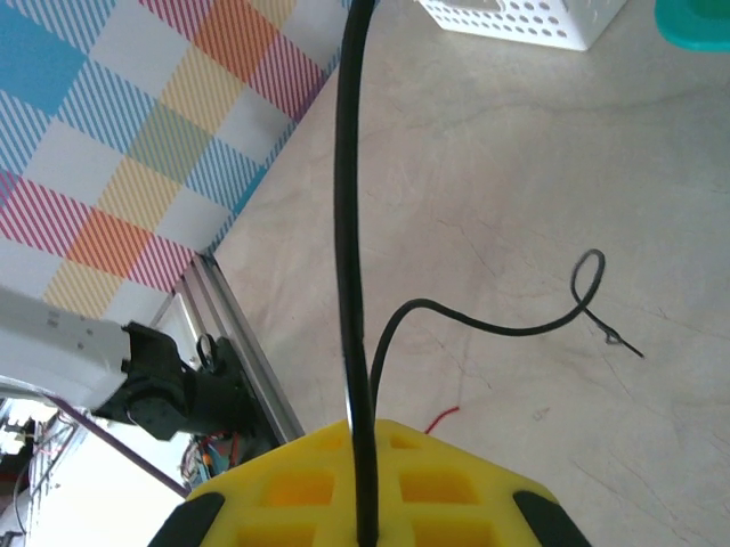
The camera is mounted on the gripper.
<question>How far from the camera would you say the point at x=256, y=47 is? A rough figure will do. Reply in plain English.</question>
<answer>In this image, the depth of the point at x=256, y=47 is roughly 62cm.</answer>
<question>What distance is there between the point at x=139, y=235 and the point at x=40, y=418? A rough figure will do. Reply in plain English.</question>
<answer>The point at x=139, y=235 and the point at x=40, y=418 are 58cm apart.</answer>
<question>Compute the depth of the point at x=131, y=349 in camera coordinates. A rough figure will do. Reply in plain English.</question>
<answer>From where the picture was taken, the point at x=131, y=349 is about 39cm away.</answer>
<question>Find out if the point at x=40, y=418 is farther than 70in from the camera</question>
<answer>no</answer>
